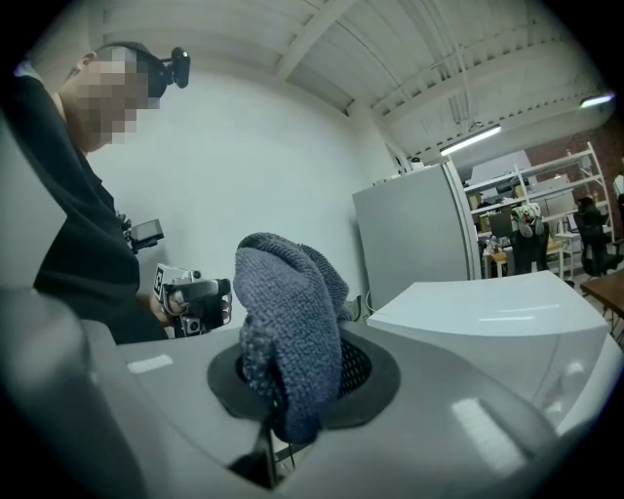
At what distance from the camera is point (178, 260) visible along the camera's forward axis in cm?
40.9

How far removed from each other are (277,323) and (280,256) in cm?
3.4

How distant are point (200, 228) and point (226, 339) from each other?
0.56m

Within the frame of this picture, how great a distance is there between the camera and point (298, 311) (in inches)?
2.50

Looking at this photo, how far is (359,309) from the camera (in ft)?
2.14

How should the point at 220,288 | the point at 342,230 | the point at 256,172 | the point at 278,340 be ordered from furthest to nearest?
the point at 342,230 → the point at 256,172 → the point at 220,288 → the point at 278,340

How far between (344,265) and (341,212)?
1.084 ft

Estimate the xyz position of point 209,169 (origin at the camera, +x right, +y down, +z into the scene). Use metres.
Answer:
(-0.436, -0.330, 0.508)

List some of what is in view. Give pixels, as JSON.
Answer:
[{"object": "microwave", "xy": [498, 312]}]

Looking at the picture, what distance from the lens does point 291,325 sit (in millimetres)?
61

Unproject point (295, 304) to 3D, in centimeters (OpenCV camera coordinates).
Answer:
(-0.7, 2.6, 6.4)

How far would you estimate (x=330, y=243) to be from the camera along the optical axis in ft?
2.61

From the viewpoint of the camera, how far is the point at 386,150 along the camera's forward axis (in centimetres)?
123.5

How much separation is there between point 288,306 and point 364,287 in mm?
937

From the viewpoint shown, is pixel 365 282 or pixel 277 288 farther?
pixel 365 282

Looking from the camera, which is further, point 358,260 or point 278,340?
point 358,260

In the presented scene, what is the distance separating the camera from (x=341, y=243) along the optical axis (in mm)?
843

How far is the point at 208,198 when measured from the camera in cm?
49.8
